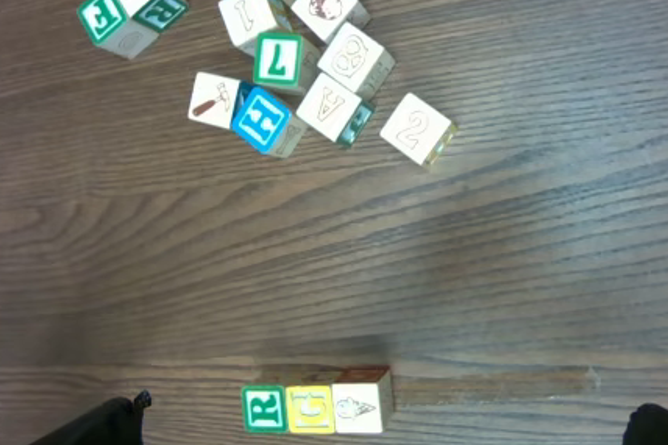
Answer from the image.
[request] To shift a zoomed-in viewing window from the yellow cube at [309, 398] over to the pale wooden cube at [420, 130], would the window move left or right?
a: right
b: left
[reply] a: right
[request] Using top-left origin pixel coordinates, which of the pale wooden cube at [420, 130] or the yellow cube at [309, 398] has the minimum vertical coordinate?
a: the pale wooden cube
b: the yellow cube
[reply] a: the pale wooden cube
[request] Would pushing the yellow cube at [309, 398] to the right, as seen from the camera, move it toward the pale wooden cube at [420, 130]?
a: no
b: yes
[reply] b: yes
